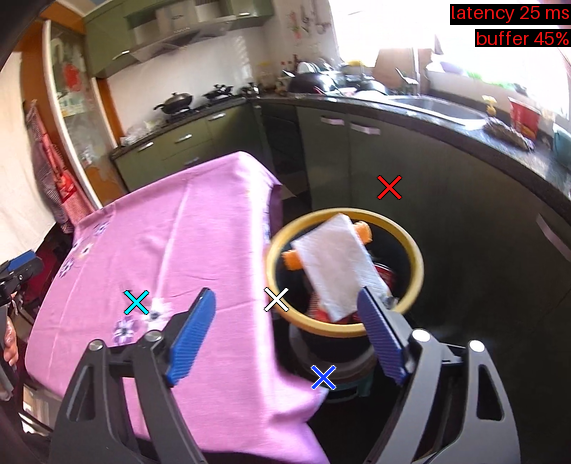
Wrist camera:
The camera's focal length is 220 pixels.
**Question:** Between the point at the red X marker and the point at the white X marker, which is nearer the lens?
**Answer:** point at the white X marker

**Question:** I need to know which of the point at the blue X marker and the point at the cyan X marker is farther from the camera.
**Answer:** point at the blue X marker

